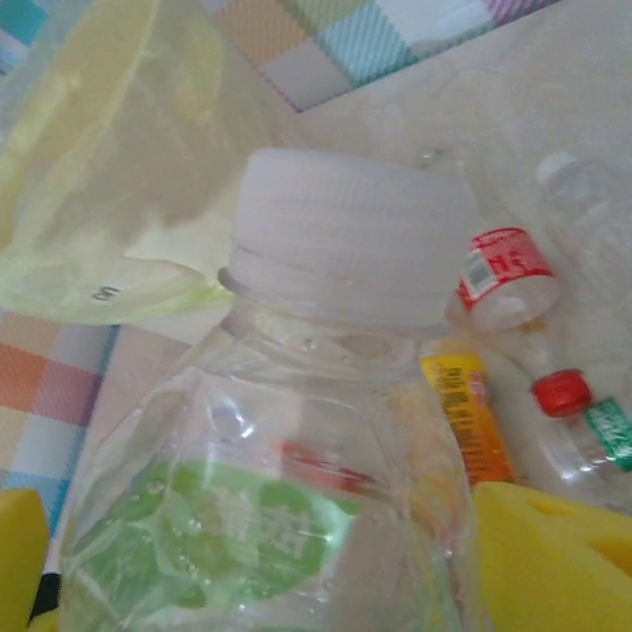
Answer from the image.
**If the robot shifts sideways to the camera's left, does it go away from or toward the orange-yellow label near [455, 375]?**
away from

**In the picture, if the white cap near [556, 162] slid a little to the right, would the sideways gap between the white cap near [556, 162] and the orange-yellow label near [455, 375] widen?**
yes

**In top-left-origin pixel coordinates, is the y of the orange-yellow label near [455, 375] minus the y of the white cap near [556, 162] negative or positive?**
positive

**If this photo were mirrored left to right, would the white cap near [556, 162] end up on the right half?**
no

